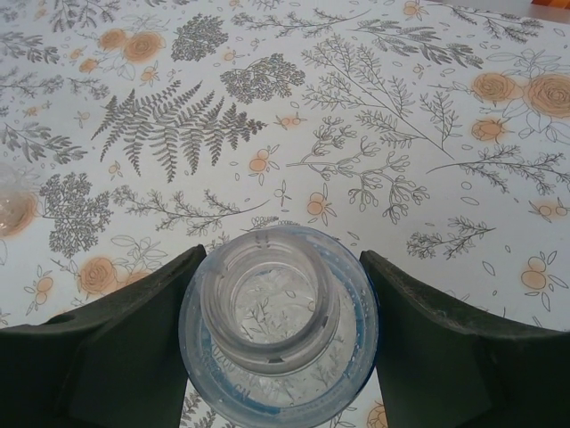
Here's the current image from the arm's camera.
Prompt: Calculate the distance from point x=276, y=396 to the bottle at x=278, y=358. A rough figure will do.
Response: 11 millimetres

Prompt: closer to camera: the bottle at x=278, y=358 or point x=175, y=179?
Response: the bottle at x=278, y=358

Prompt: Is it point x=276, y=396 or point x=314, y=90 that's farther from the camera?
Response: point x=314, y=90

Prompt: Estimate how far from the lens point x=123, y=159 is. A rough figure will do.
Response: 294 millimetres

